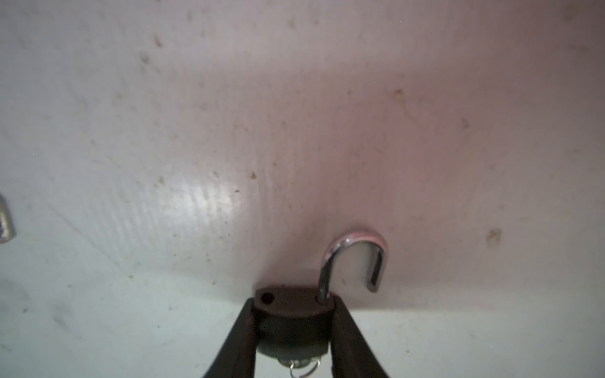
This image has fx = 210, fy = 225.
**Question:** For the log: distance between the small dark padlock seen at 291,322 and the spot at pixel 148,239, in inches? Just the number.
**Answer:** 2.6

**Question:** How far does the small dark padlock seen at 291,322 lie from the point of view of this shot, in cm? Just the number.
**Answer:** 8.0

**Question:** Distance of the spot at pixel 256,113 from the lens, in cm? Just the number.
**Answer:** 6.6

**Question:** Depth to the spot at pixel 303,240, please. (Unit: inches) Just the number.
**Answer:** 3.3

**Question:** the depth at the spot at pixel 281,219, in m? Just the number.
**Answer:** 0.081

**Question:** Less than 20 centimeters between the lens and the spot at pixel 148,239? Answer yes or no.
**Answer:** yes

